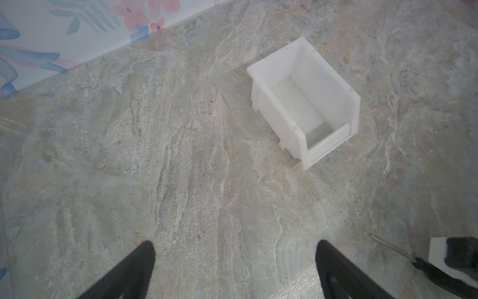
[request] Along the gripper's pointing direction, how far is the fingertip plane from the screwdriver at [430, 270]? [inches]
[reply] 3
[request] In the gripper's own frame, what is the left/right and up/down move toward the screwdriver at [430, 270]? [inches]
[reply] 12 right and 7 down
